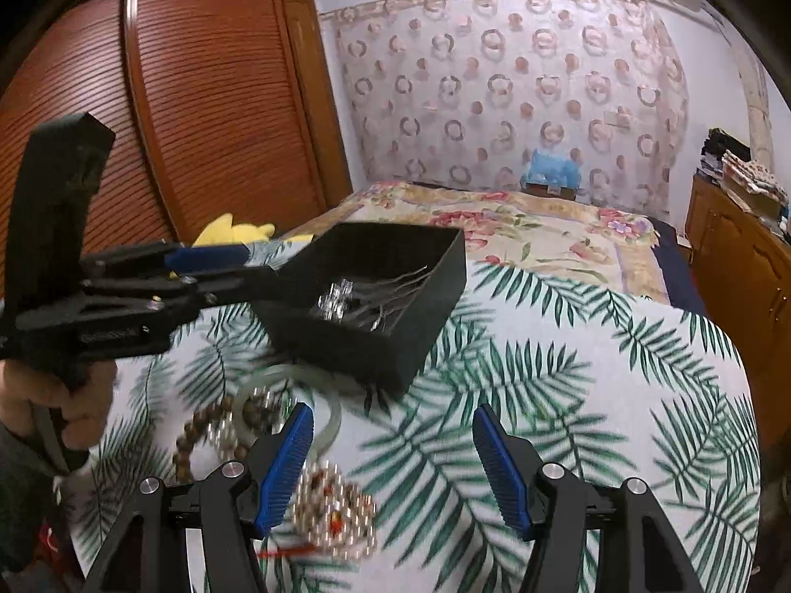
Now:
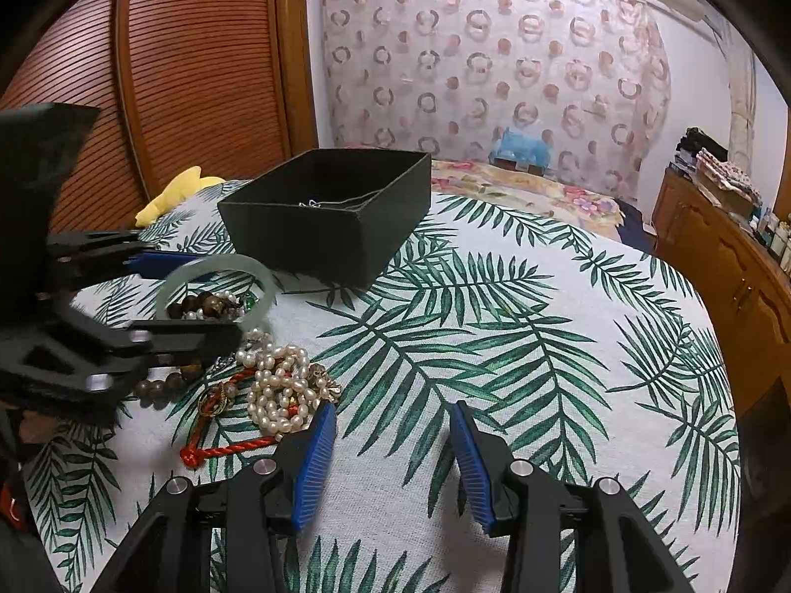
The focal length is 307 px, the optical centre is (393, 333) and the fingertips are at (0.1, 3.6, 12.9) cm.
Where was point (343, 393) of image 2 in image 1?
[381, 509]
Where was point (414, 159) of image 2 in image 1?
[447, 239]
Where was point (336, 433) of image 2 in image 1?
[374, 546]
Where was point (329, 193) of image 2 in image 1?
[363, 268]
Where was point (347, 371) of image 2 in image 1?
[385, 487]
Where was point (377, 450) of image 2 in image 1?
[412, 563]
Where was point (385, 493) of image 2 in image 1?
out of view
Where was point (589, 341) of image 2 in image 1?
[622, 440]
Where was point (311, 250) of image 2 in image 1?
[347, 358]
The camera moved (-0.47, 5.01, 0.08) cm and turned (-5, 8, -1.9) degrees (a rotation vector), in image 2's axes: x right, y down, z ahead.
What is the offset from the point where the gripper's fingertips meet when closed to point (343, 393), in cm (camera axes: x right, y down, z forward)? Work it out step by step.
Same point in image 1: (381, 509)
Lens distortion: too large to triangulate
Estimated depth ≈ 14.6 cm
Right of the camera = (x - centre x) × depth / focal length = (343 - 393) × 14.6 / 307 = -2.4 cm
Down from the camera = (y - centre y) × depth / focal length = (393 - 333) × 14.6 / 307 = 2.9 cm
From the fingertips = (right, down, depth) - fingertips = (-2.4, 2.9, 14.6) - (0.1, 3.6, 12.9) = (-2.5, -0.7, 1.7) cm
If I closed now, would that point be between the fingertips? no
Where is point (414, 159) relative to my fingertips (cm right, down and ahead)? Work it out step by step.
Same point in image 1: (447, 239)
Lens distortion: too large to triangulate
Estimated depth ≈ 23.0 cm
Right of the camera ≈ 1.8 cm
Down from the camera ≈ -14.8 cm
From the fingertips = (right, down, depth) - fingertips = (1.8, -14.8, 23.0) - (0.1, 3.6, 12.9) = (1.7, -18.4, 10.1) cm
If I closed now, would that point be between the fingertips? no
